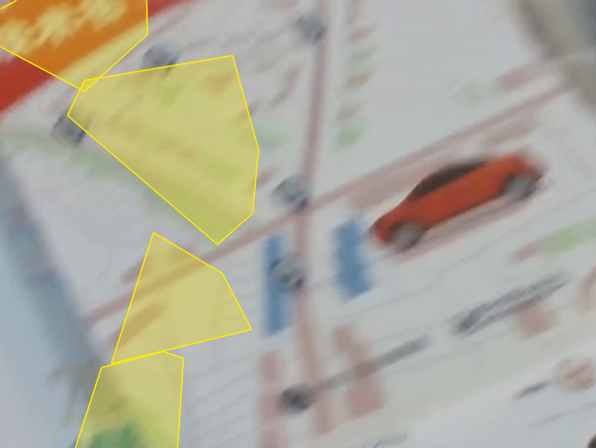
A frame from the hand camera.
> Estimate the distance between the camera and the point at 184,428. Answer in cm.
The depth is 29.8cm.
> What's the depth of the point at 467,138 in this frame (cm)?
Depth: 35.3cm.
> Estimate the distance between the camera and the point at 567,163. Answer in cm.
The point at 567,163 sits about 34.7cm away.
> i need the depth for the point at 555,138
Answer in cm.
Approximately 35.3cm.
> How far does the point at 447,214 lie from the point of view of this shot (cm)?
33.7cm, roughly.
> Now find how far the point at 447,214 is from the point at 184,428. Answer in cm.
10.1cm or so.
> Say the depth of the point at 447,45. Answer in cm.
The camera is 37.5cm from the point at 447,45.
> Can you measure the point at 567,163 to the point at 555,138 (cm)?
About 1.0cm.
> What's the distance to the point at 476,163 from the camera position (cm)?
34.7cm from the camera.
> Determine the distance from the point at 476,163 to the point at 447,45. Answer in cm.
roughly 4.8cm
